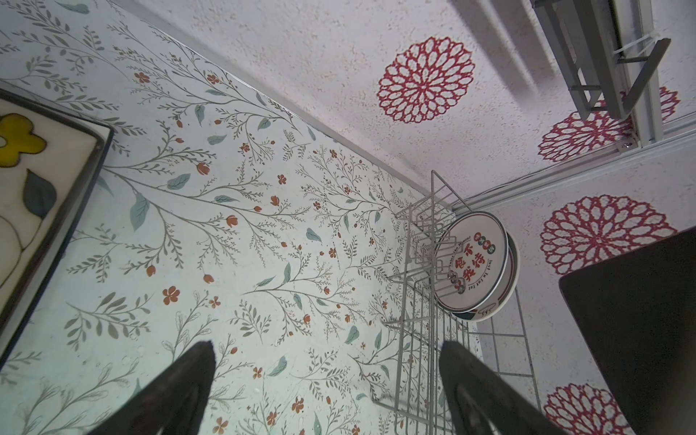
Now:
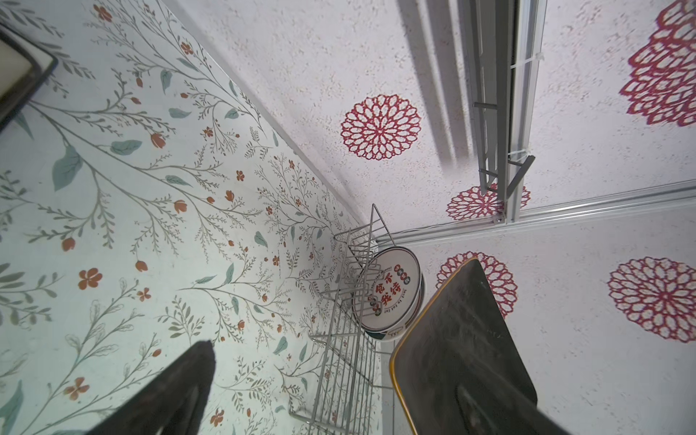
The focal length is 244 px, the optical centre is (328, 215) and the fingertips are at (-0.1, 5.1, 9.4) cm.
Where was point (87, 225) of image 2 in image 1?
[161, 253]
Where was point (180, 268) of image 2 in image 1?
[241, 275]
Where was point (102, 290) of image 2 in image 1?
[181, 303]
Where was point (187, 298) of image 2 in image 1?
[252, 300]
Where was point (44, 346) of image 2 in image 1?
[149, 351]
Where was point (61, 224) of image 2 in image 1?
[143, 256]
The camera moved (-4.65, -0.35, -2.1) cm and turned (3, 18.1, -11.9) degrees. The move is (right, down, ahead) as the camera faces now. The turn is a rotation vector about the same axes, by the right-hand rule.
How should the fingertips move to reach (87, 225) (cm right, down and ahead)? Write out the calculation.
In image 1: (161, 253)
Lens distortion: small
Without the rotation = (161, 253) rotated by (-3, -18.1, 11.9) degrees = (0, 224)
Shift in x = 0 - 87 = -87 px
Pixels from centre = 0 - 328 = -328 px
Depth = (focal length × move right - pixels from centre × move ahead) / shift = (244 × (-4.65) - (-328) × (-2.1)) / (-87) = (-1134.6 - 688.8) / (-87) = -1823.4 / (-87) = 21.0 cm
Right of the camera ≈ -20.6 cm
Down from the camera ≈ 0.8 cm
Offset = (right, down, depth) - fingertips = (-20.6, 0.8, 21.0) - (-0.1, 5.1, 9.4) = (-20.5, -4.3, 11.6) cm
Is that point where the fingertips would close? no
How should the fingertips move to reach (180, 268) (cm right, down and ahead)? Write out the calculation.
In image 1: (241, 275)
Lens distortion: small
Without the rotation = (241, 275) rotated by (-3, -18.1, 11.9) degrees = (122, 270)
Shift in x = 122 - 180 = -58 px
Pixels from centre = 122 - 328 = -206 px
Depth = (focal length × move right - pixels from centre × move ahead) / shift = (244 × (-4.65) - (-206) × (-2.1)) / (-58) = (-1134.6 - 432.6) / (-58) = -1567.2 / (-58) = 27.0 cm
Right of the camera ≈ -16.3 cm
Down from the camera ≈ 5.4 cm
Offset = (right, down, depth) - fingertips = (-16.3, 5.4, 27.0) - (-0.1, 5.1, 9.4) = (-16.2, 0.3, 17.6) cm
Is that point where the fingertips would close? no
